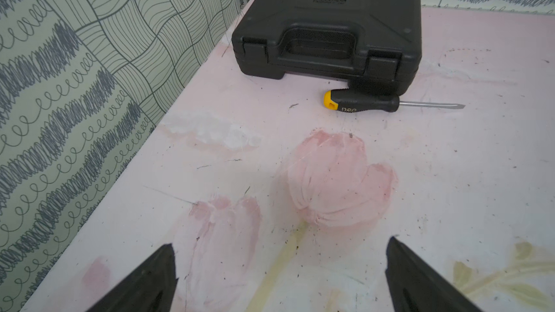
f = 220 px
jaw alignment to the black hard case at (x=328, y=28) ... right by 0.058 m / up by 0.074 m
the screwdriver lateral offset from jaws ... right by 0.097 m
the black hard case camera depth ... 0.269 m
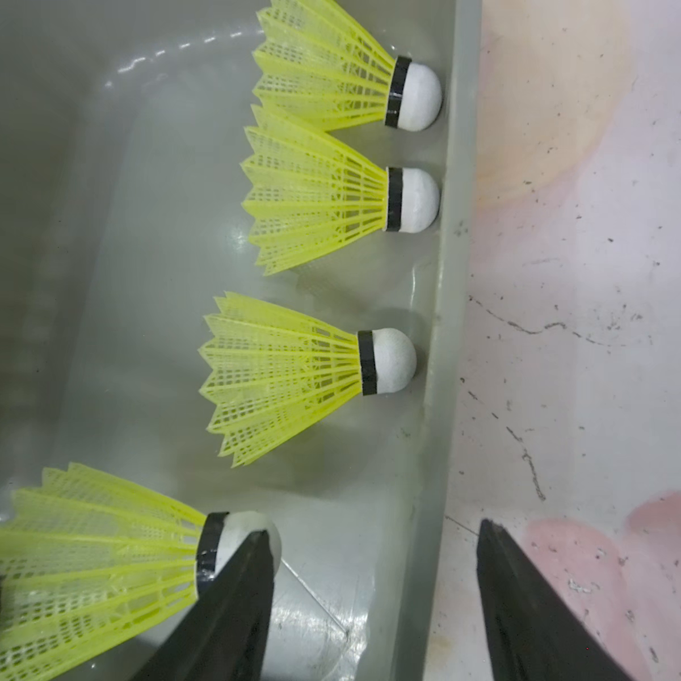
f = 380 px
jaw alignment to the shallow grey plastic storage box at (x=445, y=295) ... right by 0.021 m / up by 0.047 m
the shallow grey plastic storage box at (x=445, y=295) camera depth ... 0.112 m
